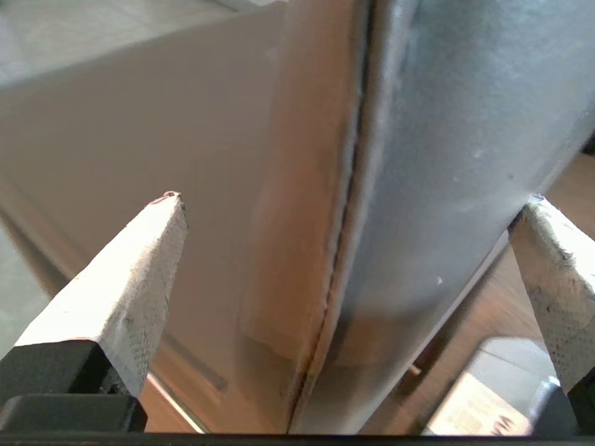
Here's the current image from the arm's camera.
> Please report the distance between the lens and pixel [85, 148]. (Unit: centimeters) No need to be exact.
32
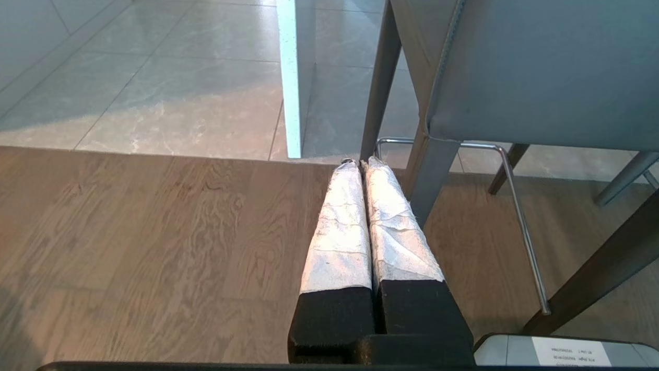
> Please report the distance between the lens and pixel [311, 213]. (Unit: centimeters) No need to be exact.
90
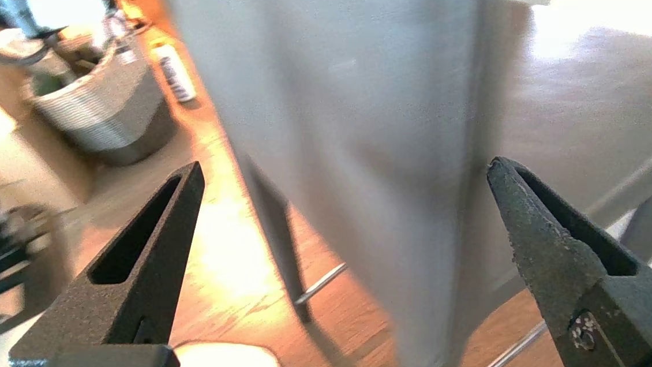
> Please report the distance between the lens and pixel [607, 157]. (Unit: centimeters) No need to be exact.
27
